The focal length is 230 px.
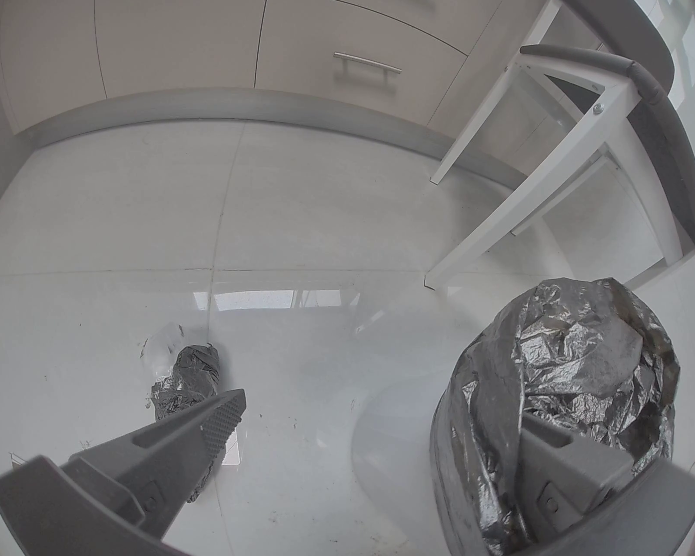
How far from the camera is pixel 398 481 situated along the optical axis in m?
0.24

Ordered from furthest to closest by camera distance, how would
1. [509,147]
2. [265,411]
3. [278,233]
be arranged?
1. [509,147]
2. [278,233]
3. [265,411]

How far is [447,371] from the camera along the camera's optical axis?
1.121 ft

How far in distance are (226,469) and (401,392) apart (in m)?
0.26

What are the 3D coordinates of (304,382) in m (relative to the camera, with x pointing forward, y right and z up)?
(0.272, -0.055, -0.135)

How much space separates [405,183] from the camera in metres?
0.56

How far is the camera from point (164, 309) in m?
0.25

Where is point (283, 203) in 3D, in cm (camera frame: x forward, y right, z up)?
(40.1, -11.9, 14.0)

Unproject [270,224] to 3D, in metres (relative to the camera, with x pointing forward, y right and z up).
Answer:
(0.371, -0.132, 0.093)

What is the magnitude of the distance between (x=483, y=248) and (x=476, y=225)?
0.34 meters

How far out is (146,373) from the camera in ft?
0.52

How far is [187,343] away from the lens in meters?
0.20

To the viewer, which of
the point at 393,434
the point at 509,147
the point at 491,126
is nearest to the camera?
the point at 393,434

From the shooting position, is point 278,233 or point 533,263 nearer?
point 278,233

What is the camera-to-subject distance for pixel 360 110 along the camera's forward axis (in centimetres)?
50.7

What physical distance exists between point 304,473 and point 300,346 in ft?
0.54

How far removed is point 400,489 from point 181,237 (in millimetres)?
500

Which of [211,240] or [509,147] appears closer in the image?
[211,240]

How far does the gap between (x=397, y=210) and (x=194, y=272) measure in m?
0.41

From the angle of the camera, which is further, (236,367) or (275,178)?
(275,178)

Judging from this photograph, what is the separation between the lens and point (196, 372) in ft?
0.61

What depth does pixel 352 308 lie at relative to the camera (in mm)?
344

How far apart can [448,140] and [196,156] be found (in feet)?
2.27
